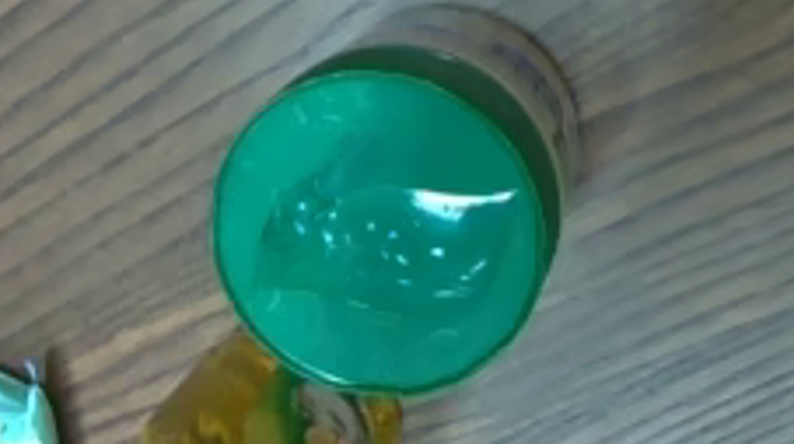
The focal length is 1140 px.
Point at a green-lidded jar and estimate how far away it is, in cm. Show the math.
Location: (400, 166)
Endpoints: (290, 83), (522, 316)
Span in pixels = sqrt((522 - 290)^2 + (316 - 83)^2) = 329 px
Actual span ≈ 6.1 cm
Distance = focal length * actual span / span in pixels = 1140 * 6.1 / 329 = 21.1 cm
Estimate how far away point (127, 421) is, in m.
0.32
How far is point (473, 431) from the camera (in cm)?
31.1
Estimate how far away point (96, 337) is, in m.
0.32
